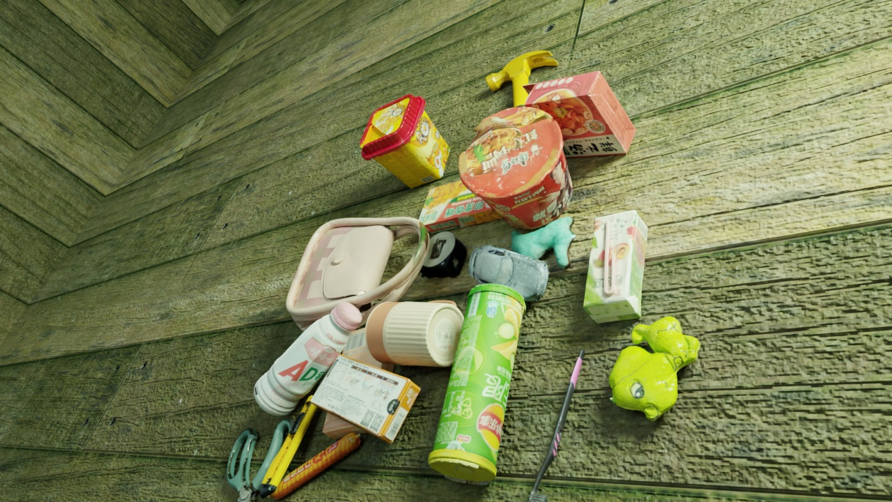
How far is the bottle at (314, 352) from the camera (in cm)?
91.0
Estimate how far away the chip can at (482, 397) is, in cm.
71.4
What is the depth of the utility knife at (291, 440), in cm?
89.0
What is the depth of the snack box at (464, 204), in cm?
97.0
